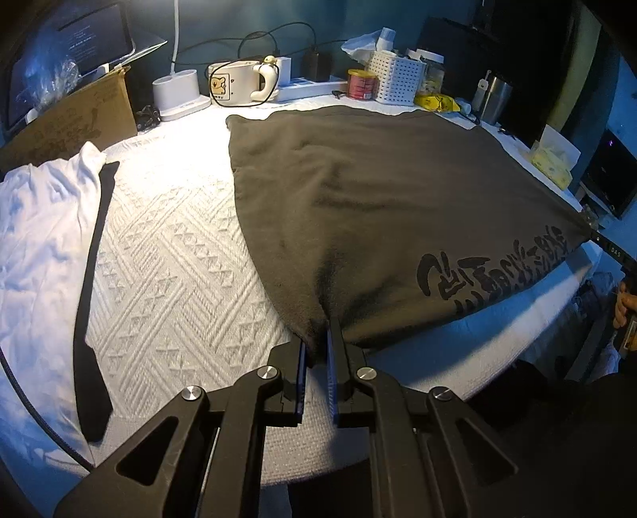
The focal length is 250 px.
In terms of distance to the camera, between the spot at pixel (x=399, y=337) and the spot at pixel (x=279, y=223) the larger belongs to the spot at pixel (x=279, y=223).
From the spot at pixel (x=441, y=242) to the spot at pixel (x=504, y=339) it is 97 millimeters.
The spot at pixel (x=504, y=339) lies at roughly 147 millimeters from the camera.
